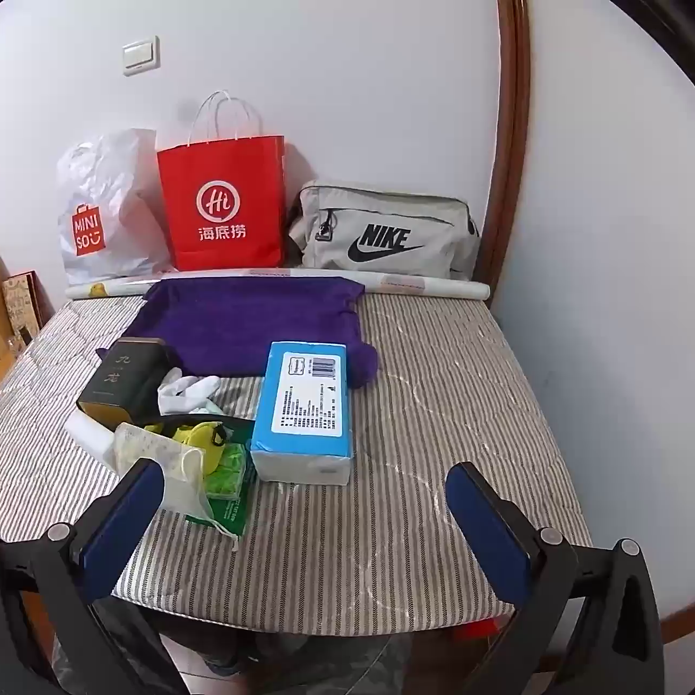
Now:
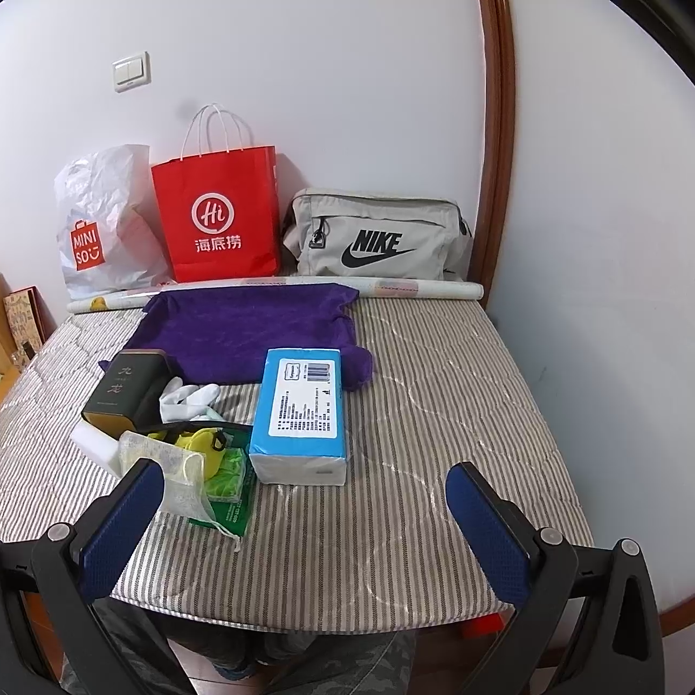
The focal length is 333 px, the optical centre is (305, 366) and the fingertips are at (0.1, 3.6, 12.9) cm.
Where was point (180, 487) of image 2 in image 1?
[178, 484]
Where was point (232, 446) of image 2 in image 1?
[232, 441]
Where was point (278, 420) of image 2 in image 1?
[281, 416]
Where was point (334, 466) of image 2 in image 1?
[338, 465]
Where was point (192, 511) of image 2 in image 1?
[189, 508]
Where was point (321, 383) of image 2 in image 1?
[326, 378]
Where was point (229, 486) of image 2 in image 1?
[229, 483]
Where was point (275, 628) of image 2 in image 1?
[272, 630]
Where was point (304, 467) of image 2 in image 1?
[307, 466]
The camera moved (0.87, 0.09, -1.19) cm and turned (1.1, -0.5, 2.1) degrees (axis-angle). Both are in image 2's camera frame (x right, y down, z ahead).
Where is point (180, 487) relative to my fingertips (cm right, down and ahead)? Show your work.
Match in image 1: (178, 484)
Lens distortion: too large to triangulate
Estimated depth ≈ 26.2 cm
Right of the camera ≈ -10.9 cm
Down from the camera ≈ 10.5 cm
Offset = (right, down, depth) − fingertips = (-10.9, 10.5, 26.2) − (0.1, 3.6, 12.9) = (-11.0, 6.9, 13.3) cm
Is that point where the fingertips would close? no
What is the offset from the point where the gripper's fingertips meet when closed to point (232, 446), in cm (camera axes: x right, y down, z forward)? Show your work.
Match in image 1: (232, 441)
Lens distortion: small
Corrected for the turn = (232, 441) rotated by (-1.1, 0.5, -2.1) degrees = (238, 450)
Shift in x = 238 − 232 = 6 px, too small to triangulate
Estimated depth ≈ 32.6 cm
Right of the camera ≈ -7.4 cm
Down from the camera ≈ 8.1 cm
Offset = (right, down, depth) − fingertips = (-7.4, 8.1, 32.6) − (0.1, 3.6, 12.9) = (-7.5, 4.5, 19.7) cm
Is that point where the fingertips would close? no
